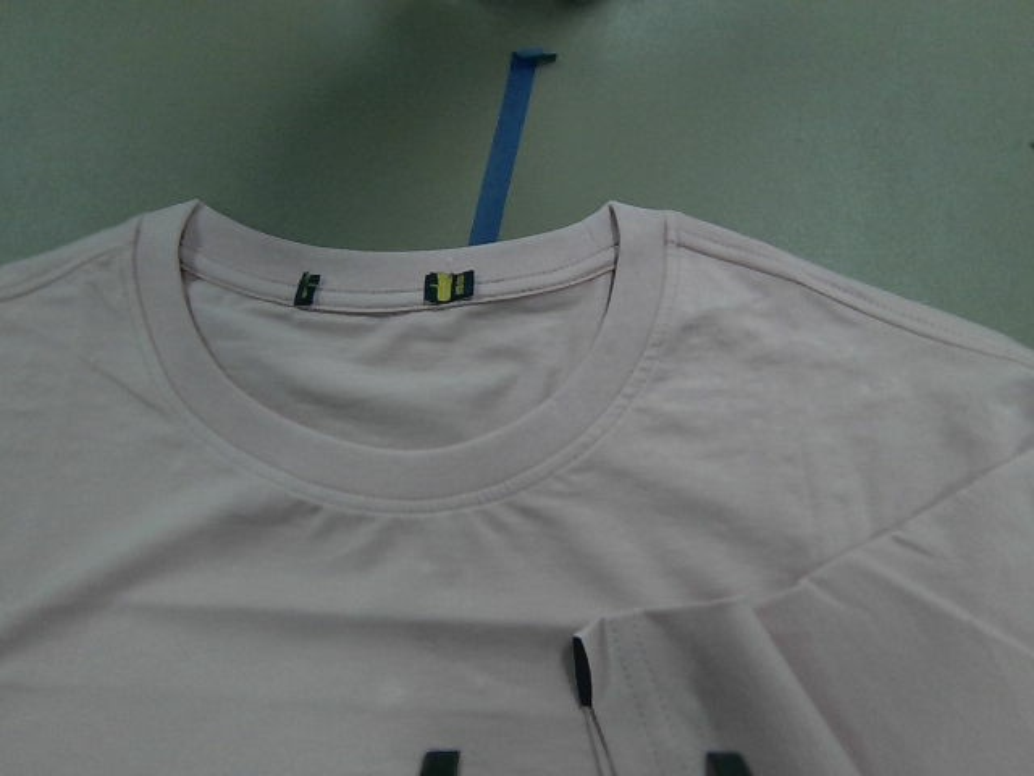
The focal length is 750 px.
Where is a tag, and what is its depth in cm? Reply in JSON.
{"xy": [443, 286], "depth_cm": 25.5}
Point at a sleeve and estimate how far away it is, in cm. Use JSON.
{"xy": [889, 663], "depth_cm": 20.5}
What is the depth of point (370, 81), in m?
0.295
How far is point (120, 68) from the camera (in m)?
0.308
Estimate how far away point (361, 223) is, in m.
0.271
